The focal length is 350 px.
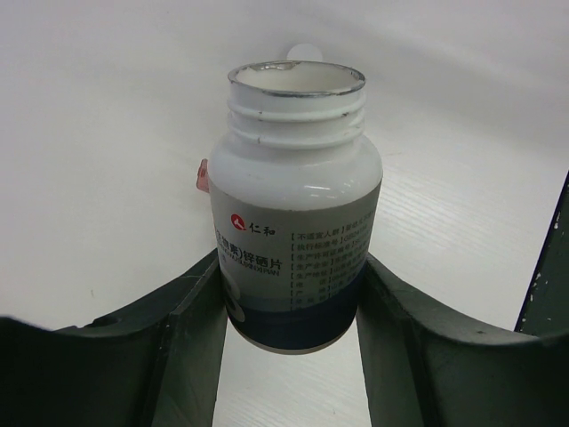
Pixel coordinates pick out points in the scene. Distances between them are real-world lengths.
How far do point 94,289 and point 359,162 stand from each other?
0.34 metres

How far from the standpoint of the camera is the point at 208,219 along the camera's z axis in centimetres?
34.9

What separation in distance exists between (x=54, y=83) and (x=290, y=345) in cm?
41.6

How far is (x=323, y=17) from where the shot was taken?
39.0 centimetres

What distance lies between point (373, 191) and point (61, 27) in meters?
0.46

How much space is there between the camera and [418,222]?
1.137 feet

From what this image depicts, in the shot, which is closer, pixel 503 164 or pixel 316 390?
pixel 316 390

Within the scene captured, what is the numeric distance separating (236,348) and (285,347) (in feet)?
0.78

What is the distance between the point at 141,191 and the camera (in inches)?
13.96

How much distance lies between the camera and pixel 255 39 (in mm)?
386

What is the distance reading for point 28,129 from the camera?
1.208ft

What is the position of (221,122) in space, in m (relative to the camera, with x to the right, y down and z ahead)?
(-0.071, -0.097, 0.368)

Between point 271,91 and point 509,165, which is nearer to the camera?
point 271,91

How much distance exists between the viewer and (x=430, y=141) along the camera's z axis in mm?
362

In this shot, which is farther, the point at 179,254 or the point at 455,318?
the point at 179,254

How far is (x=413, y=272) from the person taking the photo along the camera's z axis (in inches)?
13.29

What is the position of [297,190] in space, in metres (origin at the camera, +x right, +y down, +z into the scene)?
(0.002, -0.005, 0.080)
